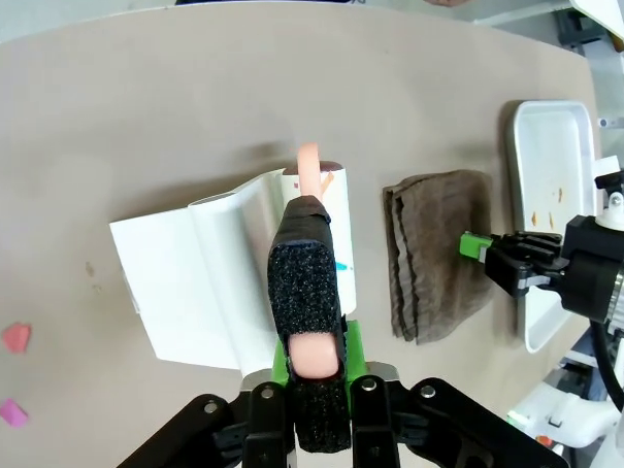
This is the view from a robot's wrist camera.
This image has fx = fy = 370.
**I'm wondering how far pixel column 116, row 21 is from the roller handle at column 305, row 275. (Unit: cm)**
23.7 cm.

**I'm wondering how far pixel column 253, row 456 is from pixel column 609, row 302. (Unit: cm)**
29.1 cm.

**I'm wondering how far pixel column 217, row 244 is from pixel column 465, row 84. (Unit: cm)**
35.0 cm.

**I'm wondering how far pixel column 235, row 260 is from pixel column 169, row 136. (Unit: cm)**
11.7 cm.

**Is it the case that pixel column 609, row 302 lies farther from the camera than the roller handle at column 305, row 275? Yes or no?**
Yes.

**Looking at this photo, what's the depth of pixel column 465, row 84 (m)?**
0.380 m.

